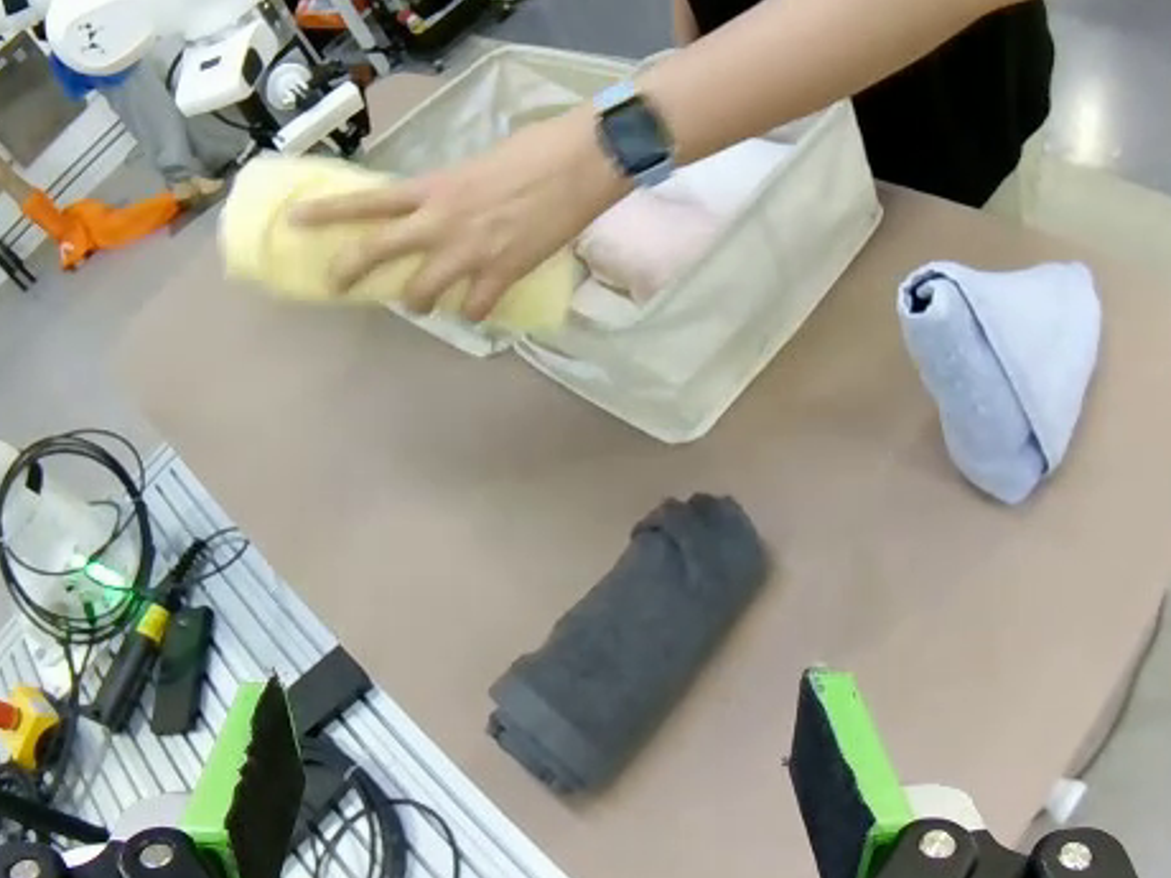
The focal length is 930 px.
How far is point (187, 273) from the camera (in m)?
1.190
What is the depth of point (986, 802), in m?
0.457
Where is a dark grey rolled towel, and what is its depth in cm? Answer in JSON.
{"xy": [630, 645], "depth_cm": 53.6}
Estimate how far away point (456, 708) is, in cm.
63.4
